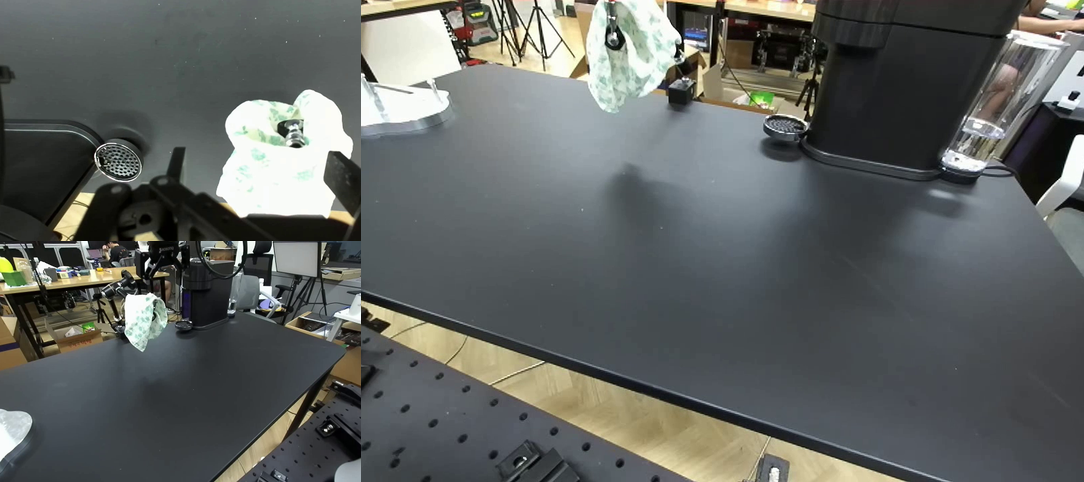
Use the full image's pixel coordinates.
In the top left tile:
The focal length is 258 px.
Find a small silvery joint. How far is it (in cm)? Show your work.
Location: (294, 135)
Edge pixels: (279, 134), (303, 133)
Apparent size = √((303 − 279)² + (134 − 133)²) = 24 px
Physical size ≈ 2.1 cm
Depth = focal length × physical size ÷ apparent size = 258 × 2.1 ÷ 24 = 22.6 cm
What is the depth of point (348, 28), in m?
0.36
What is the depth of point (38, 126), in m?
0.50
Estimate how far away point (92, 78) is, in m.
0.44
